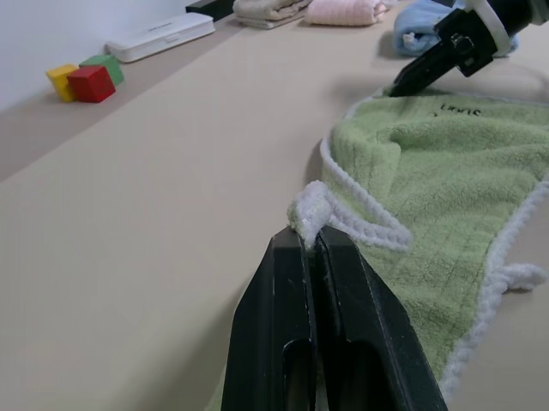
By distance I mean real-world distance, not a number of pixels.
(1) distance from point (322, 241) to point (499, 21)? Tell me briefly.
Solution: Straight line: 0.329 metres.
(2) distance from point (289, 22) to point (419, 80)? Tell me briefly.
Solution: Straight line: 0.421 metres.
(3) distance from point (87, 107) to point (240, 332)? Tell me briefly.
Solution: Straight line: 0.511 metres.
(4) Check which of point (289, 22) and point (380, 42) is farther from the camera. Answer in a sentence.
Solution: Point (289, 22) is more distant.
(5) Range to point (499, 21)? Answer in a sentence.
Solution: I'd say 0.292 metres.
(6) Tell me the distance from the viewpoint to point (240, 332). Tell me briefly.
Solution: Roughly 0.061 metres.
